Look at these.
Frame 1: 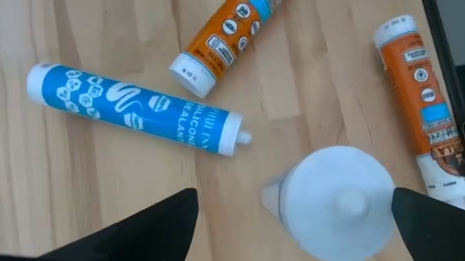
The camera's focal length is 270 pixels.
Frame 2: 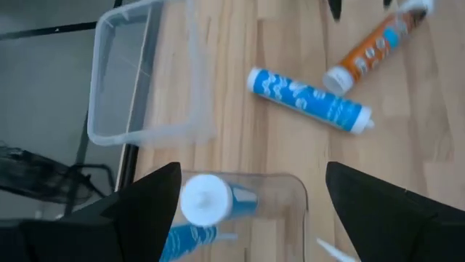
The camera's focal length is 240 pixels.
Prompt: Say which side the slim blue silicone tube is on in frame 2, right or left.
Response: Right

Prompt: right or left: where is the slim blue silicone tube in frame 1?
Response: Left

